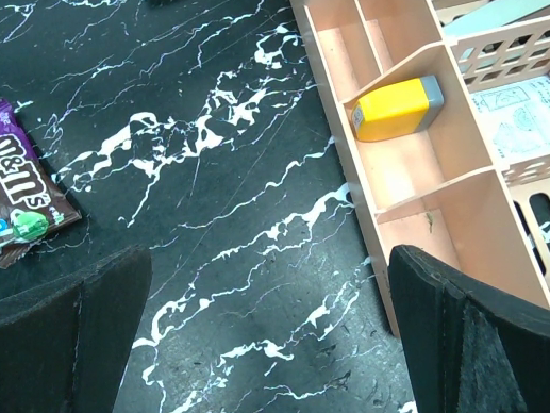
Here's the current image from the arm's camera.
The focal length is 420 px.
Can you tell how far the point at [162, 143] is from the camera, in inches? approx. 12.8 inches
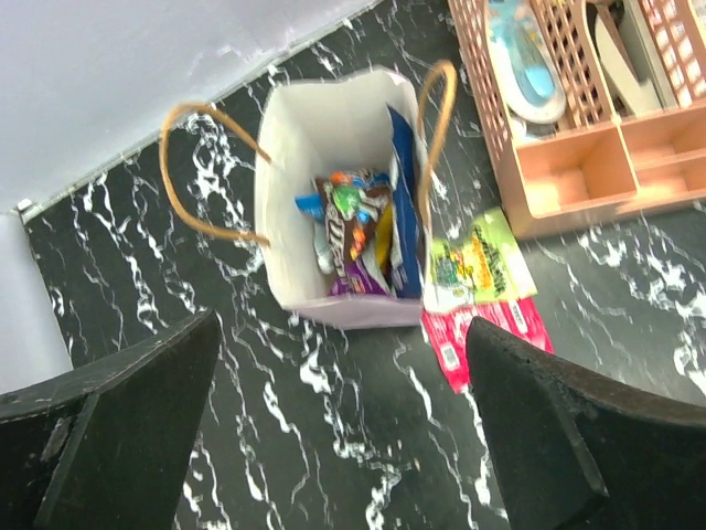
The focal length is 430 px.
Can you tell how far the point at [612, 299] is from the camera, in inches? approx. 16.0 inches
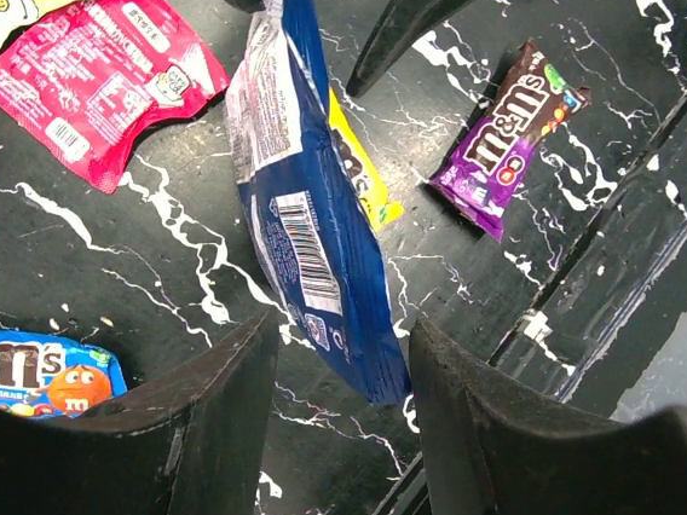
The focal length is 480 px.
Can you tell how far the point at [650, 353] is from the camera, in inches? approx. 15.5 inches
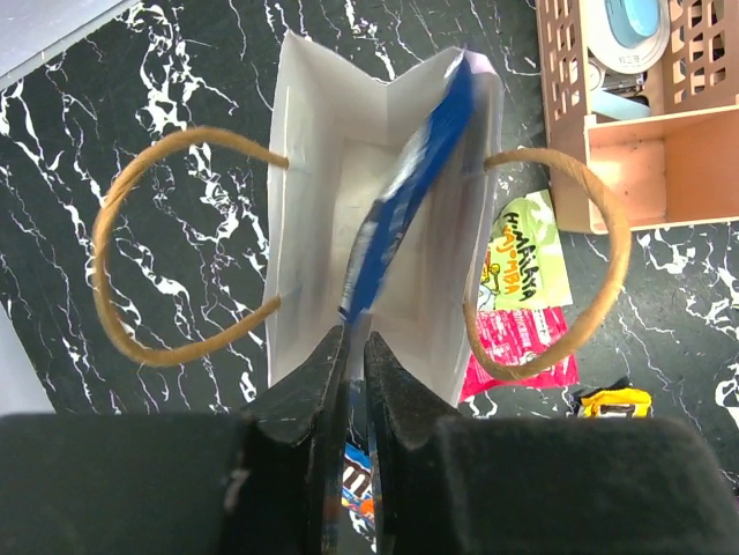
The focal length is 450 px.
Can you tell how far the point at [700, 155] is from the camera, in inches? approx. 11.3 inches
